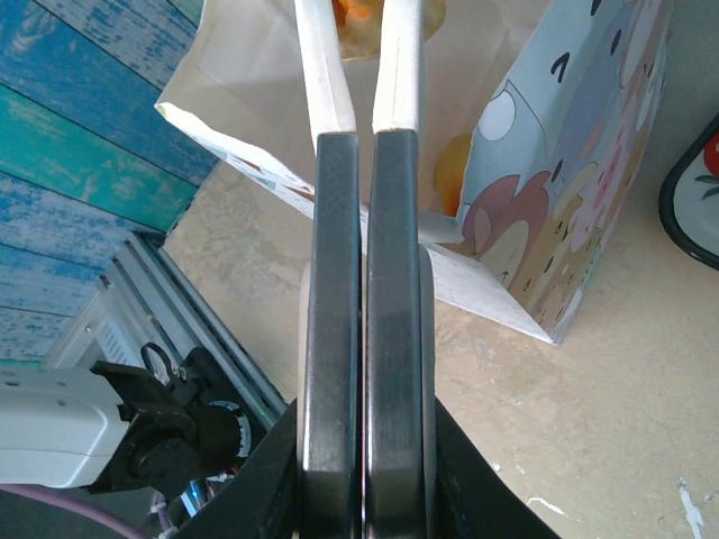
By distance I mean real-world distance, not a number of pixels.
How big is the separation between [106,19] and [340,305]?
1.647 ft

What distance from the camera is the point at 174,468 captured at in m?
0.325

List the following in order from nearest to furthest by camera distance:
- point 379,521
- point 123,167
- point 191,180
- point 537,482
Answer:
point 379,521 < point 537,482 < point 123,167 < point 191,180

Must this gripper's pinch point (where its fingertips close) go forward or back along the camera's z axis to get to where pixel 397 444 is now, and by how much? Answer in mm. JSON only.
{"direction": "back", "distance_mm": 29}

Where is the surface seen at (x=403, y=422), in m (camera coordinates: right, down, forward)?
(0.007, 0.024, 0.068)

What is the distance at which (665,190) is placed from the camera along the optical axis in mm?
288

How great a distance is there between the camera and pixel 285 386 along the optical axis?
0.408 m

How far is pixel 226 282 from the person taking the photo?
480 millimetres

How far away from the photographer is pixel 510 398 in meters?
0.316

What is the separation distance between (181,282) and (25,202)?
0.605 ft

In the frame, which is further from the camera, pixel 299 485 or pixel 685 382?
pixel 685 382

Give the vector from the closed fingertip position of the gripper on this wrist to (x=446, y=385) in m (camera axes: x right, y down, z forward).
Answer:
(0.066, 0.059, 0.244)

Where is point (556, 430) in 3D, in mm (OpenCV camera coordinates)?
(134, 111, 297)

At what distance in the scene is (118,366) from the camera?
0.339 m

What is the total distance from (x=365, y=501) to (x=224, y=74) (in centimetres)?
14.9

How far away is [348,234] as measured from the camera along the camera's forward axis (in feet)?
0.266

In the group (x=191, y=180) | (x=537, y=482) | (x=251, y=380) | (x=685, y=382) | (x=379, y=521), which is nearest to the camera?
(x=379, y=521)

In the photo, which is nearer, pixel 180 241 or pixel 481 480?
pixel 481 480

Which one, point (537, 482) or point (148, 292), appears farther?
point (148, 292)

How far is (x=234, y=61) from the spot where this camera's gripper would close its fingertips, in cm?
13.5

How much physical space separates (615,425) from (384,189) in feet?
0.922

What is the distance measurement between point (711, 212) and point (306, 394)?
323 mm

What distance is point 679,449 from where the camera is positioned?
0.263 m

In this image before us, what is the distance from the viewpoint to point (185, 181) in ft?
1.961

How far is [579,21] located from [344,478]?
0.124 metres

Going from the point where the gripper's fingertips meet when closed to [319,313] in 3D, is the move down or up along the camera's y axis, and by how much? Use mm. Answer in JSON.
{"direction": "up", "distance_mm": 25}

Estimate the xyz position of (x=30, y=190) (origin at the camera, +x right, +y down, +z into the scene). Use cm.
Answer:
(-35.9, -8.4, 47.5)
